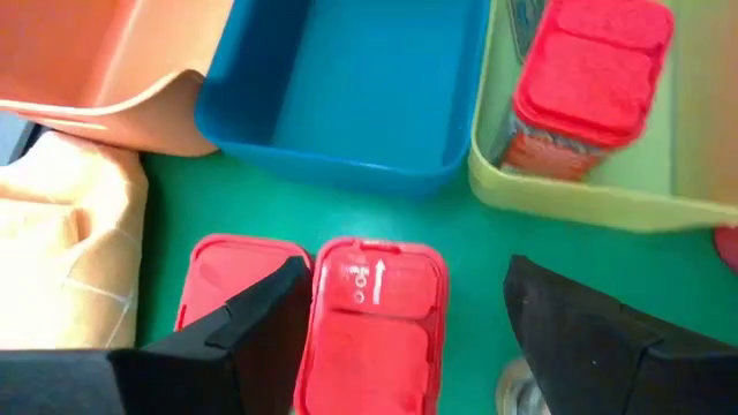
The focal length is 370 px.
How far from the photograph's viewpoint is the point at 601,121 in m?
0.138

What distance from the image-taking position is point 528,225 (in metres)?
0.216

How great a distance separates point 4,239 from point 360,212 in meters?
0.190

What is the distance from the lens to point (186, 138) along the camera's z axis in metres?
0.210

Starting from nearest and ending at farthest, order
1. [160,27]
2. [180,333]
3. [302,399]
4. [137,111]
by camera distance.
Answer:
[180,333] < [302,399] < [137,111] < [160,27]

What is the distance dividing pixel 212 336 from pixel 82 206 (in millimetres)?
204

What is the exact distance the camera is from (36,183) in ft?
0.685

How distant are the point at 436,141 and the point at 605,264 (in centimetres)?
11.9

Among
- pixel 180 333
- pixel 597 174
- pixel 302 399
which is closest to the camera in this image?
pixel 180 333

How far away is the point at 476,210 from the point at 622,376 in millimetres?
163

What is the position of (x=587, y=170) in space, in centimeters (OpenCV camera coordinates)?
(9.5, -1.8, 16.4)

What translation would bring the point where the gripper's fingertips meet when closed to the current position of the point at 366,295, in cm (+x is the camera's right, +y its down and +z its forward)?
(-1.2, 1.1, 2.3)

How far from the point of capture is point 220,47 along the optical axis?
187 millimetres

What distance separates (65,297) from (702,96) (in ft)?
1.148

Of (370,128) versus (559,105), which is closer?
(559,105)

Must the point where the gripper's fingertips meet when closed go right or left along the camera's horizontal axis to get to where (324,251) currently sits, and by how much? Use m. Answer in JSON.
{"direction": "left", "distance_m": 0.028}

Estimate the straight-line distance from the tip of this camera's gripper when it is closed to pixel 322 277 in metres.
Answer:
0.039

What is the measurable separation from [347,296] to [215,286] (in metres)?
0.050

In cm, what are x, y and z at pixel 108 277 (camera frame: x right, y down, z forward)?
(-13.9, 3.5, 19.6)

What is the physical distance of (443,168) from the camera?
0.155 meters

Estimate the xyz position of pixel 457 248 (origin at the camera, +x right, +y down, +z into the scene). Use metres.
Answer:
(0.049, 0.021, 0.217)

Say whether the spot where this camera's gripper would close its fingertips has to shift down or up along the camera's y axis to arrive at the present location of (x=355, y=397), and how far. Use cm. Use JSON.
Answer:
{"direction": "down", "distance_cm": 4.3}

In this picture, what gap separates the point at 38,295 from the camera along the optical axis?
180 millimetres

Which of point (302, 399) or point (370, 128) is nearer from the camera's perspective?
point (302, 399)

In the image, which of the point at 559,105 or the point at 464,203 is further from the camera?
the point at 464,203

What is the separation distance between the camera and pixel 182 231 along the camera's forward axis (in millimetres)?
239

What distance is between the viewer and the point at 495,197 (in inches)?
7.60
